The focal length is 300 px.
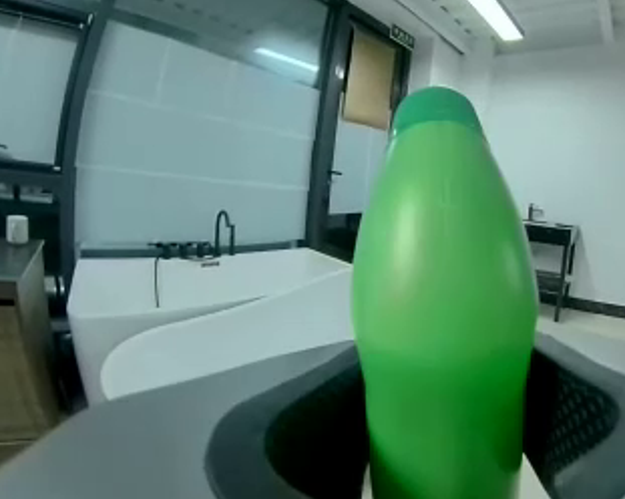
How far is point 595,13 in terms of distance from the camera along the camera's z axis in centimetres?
123.9

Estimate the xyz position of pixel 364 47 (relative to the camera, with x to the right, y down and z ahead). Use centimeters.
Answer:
(33.8, -171.2, 223.1)

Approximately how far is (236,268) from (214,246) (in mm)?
240

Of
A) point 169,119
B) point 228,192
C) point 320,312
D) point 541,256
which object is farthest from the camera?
point 541,256

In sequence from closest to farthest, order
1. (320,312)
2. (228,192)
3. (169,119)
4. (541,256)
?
(320,312) < (169,119) < (228,192) < (541,256)

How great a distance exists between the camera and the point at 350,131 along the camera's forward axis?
94.82 inches

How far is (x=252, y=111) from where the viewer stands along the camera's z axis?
1977 mm

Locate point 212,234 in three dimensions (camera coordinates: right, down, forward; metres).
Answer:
(-0.635, -0.081, 2.043)

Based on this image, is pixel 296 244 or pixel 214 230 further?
pixel 296 244

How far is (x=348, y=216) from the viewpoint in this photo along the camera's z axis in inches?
102.88

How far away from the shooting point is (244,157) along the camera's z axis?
2037 millimetres

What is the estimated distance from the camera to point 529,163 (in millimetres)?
2273

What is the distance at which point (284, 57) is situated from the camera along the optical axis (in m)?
1.980

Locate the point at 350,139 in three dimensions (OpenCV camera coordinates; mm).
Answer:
(281, -900, 2429)

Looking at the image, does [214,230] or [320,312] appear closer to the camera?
[320,312]

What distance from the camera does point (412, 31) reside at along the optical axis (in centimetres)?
225.5

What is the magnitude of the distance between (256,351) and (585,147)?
2881mm

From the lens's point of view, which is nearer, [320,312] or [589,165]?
[320,312]

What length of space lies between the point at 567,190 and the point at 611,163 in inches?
18.85

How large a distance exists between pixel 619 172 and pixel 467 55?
203.7 centimetres

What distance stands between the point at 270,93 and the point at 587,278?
3072 mm

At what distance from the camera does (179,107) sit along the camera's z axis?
1.733 meters

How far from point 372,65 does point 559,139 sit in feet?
6.253
